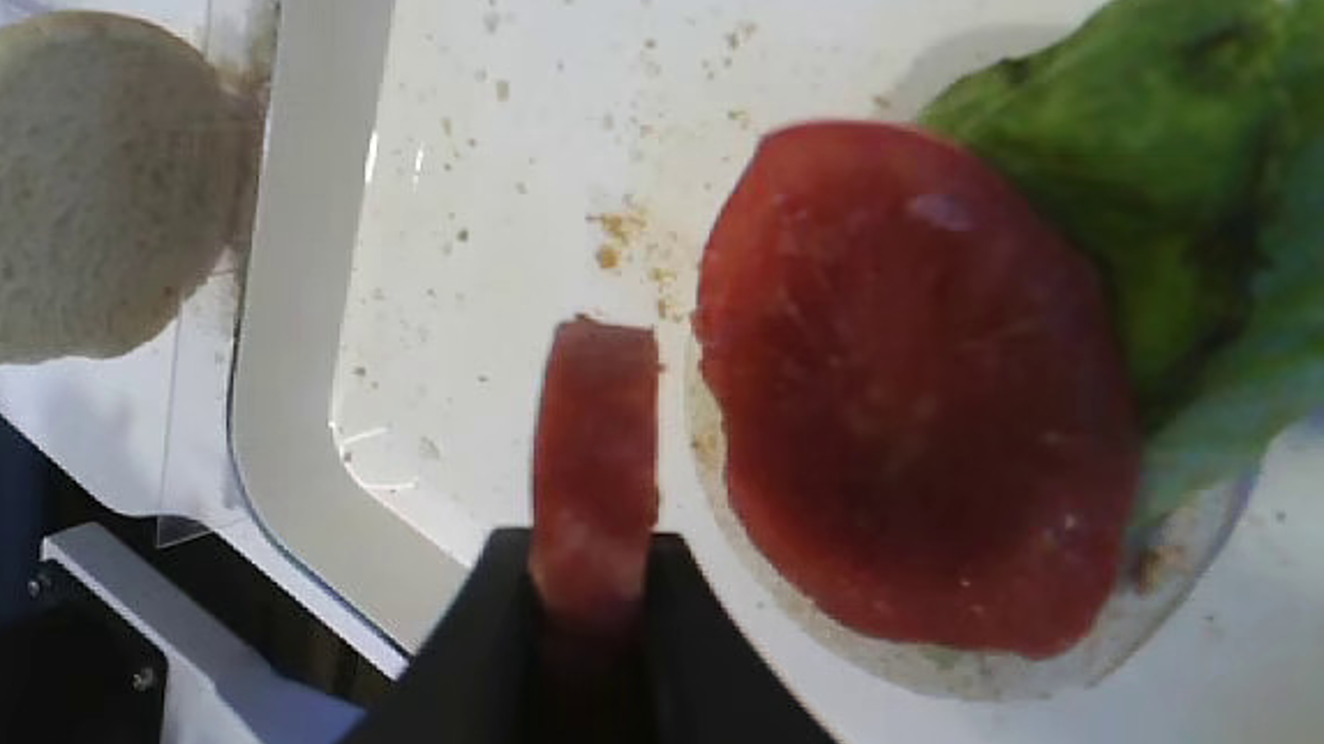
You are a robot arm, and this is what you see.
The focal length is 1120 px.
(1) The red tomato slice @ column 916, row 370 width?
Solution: 2.4 inches
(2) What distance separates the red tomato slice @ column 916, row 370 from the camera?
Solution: 6.1 inches
